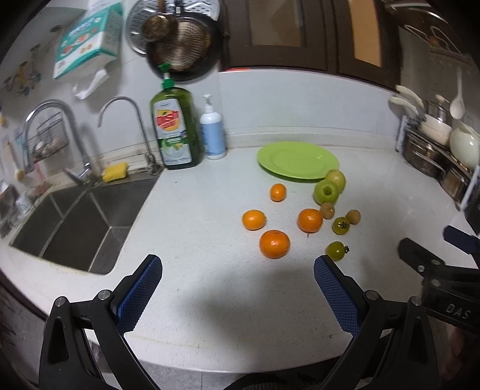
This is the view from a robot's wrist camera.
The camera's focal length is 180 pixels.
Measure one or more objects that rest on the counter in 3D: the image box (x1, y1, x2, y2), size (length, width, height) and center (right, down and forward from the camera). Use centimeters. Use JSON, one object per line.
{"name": "green tomato", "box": [332, 217, 350, 235], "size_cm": [3.0, 1.8, 2.6], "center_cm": [16.6, 5.3, 26.9]}

